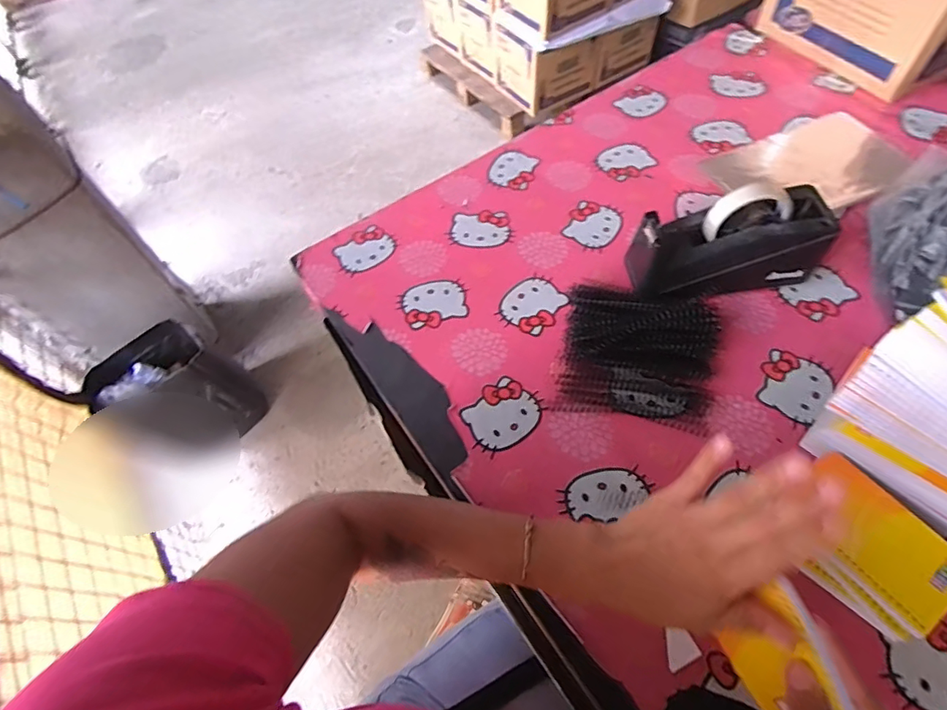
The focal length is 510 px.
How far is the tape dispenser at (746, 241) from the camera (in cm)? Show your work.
Edge pixels: (625, 254), (839, 224)
Real size ≈ 24.5 cm
Size in pixels = √((839 − 625)² + (254 − 224)²) = 216 px
Distance from the camera = focal length × real size ÷ size in pixels = 510 × 24.5 ÷ 216 = 57.8 cm
